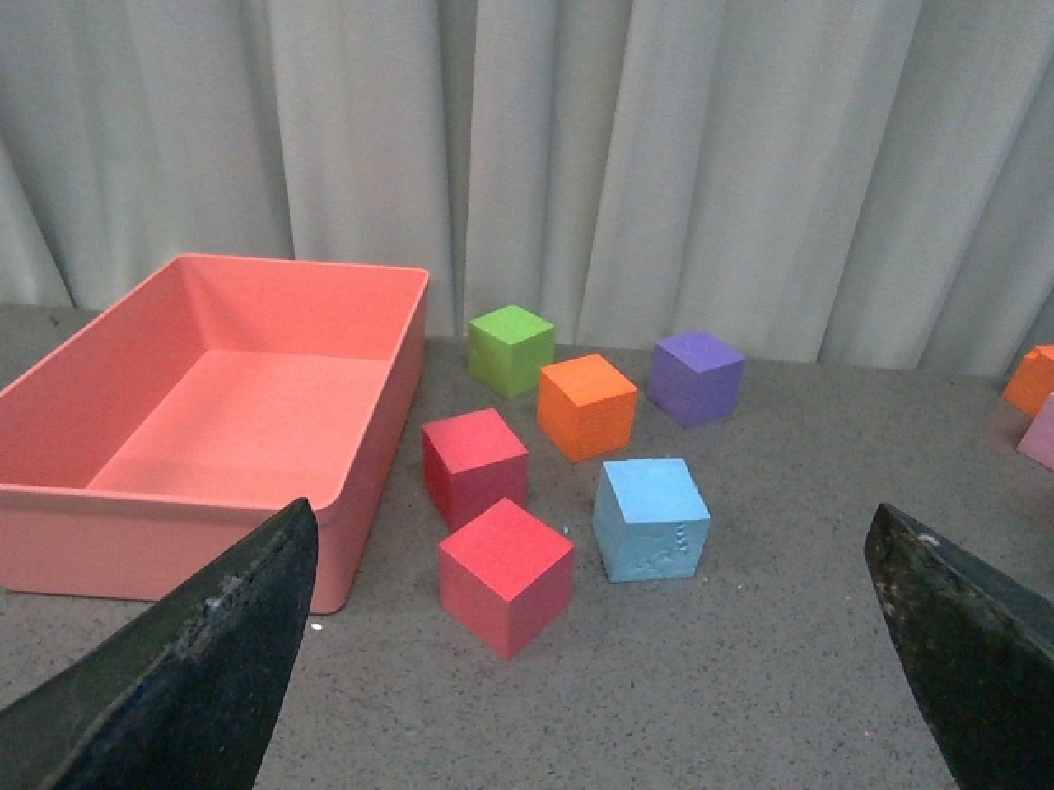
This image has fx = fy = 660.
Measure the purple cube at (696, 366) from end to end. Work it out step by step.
True span ~ 9.3 cm
Edges: (685, 427), (703, 333)
Span in pixels = sqrt((703 - 685)**2 + (427 - 333)**2) = 96 px
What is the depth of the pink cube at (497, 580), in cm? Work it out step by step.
True span ~ 7.9 cm
Edges: (459, 619), (550, 528)
Span in pixels = sqrt((550 - 459)**2 + (619 - 528)**2) = 129 px
Distance from the camera = focal length * true span / span in pixels = 660 * 7.9 / 129 = 40.4 cm
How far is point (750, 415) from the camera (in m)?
0.632
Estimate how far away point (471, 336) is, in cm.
64.0
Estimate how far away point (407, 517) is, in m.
0.490
